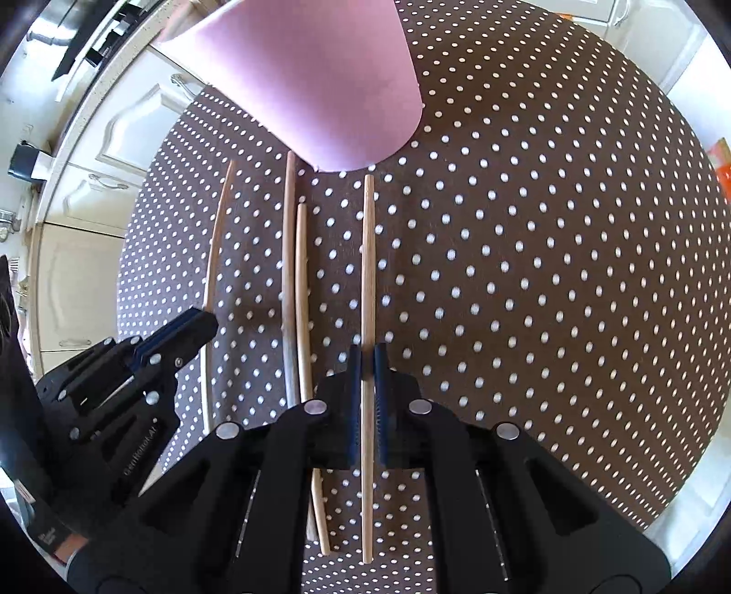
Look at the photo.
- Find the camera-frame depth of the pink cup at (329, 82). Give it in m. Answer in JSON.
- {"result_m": 0.086}
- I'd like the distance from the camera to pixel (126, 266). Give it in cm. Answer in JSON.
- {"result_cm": 19.9}
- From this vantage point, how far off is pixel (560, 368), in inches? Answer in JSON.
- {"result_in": 4.1}
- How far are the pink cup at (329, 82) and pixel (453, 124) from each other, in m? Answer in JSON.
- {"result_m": 0.071}
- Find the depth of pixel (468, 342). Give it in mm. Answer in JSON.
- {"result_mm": 117}
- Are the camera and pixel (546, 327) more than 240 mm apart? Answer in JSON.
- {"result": false}
